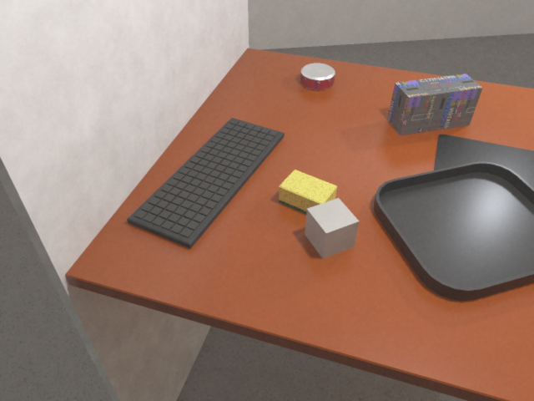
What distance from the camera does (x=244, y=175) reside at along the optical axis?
873 millimetres

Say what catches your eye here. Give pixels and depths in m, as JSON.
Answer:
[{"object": "keyboard", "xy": [206, 183], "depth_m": 0.850}, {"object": "can", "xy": [317, 76], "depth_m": 1.117}]

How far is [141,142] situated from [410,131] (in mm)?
563

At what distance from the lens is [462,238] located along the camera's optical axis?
766 millimetres

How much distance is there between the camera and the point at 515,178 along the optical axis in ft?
2.813

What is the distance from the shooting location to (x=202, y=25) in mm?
999

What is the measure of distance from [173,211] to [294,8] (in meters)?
2.528

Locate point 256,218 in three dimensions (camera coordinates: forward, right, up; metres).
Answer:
(0.807, -0.018, -0.032)

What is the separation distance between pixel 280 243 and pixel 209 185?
0.600 ft

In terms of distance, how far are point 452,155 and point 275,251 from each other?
0.446m

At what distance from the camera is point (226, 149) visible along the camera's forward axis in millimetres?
926

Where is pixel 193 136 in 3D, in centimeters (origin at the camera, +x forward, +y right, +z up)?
(99.0, -15.9, 13.8)

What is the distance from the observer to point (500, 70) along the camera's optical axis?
2903 millimetres

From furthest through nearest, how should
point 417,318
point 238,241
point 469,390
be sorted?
point 238,241, point 417,318, point 469,390

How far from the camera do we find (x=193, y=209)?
79.9cm

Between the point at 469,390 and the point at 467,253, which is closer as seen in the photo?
the point at 469,390

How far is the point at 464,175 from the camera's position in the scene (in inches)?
34.99

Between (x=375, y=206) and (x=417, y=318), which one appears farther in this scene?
(x=375, y=206)
